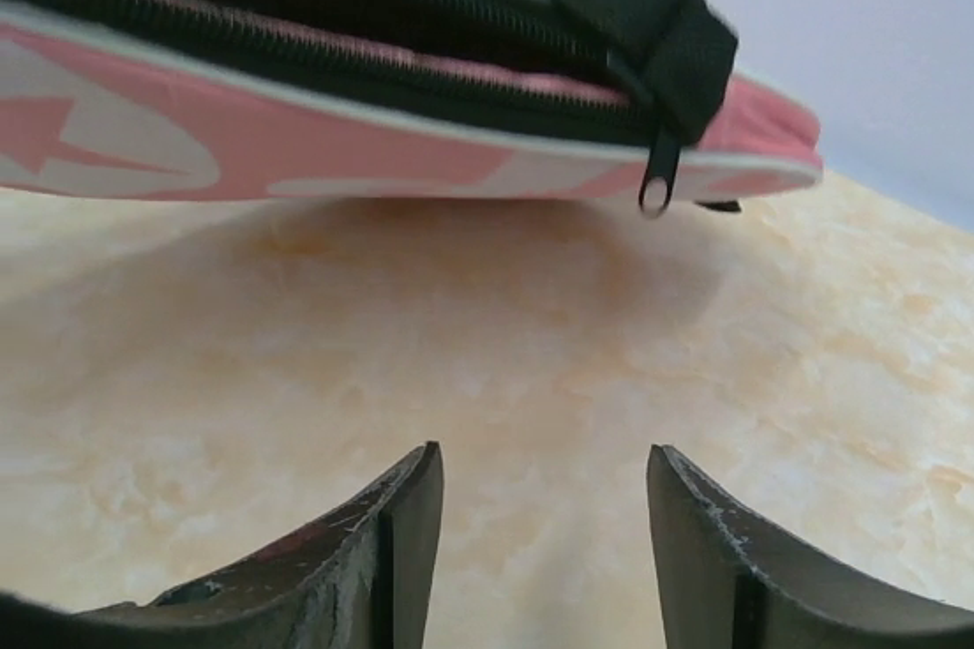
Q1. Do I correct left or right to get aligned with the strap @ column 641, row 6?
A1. My answer: right.

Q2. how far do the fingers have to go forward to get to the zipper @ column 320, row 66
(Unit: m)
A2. 0.085 m more.

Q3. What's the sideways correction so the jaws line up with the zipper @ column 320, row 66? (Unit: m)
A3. 0.056 m to the left, more or less.

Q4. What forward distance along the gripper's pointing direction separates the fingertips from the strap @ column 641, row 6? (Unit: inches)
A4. 4.8 in along the approach axis.

